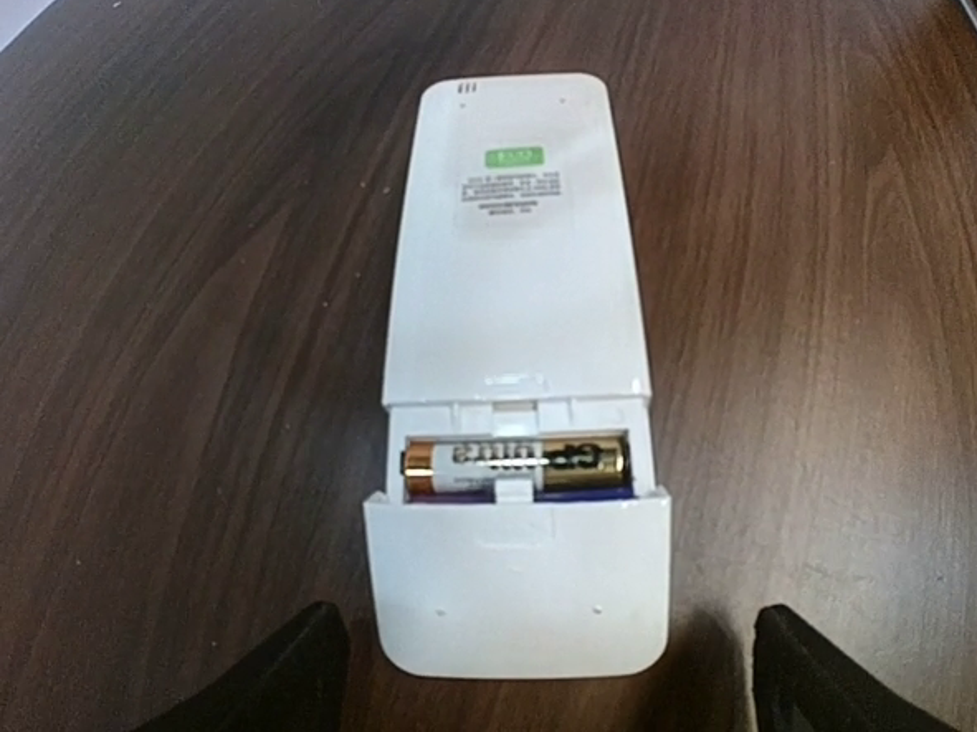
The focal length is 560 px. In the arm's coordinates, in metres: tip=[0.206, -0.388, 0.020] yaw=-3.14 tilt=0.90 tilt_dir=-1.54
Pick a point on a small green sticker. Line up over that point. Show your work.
Small green sticker: pixel (505, 157)
Spot straight below the gripper: (549, 640)
Error right in the image ≈ -0.011 m
Error up in the image ≈ 0.110 m
Image right, in the arm's axes = (cos(yaw), sin(yaw)) = (cos(-3.14), sin(-3.14)) = (-1.000, -0.002)
Image up, in the arm's axes = (-sin(yaw), cos(yaw)) = (0.002, -1.000)
Move = error right × image right + error up × image up = -0.011 × (-1.000, -0.002) + 0.110 × (0.002, -1.000) = (0.011, -0.110) m
New position = tip + move = (0.206, -0.388) + (0.011, -0.110) = (0.217, -0.498) m
Distance to move = √(0.011² + (-0.110)²) = 0.111 m
Already lined up (within 0.02 m)? 0.111 ≥ 0.02, so no
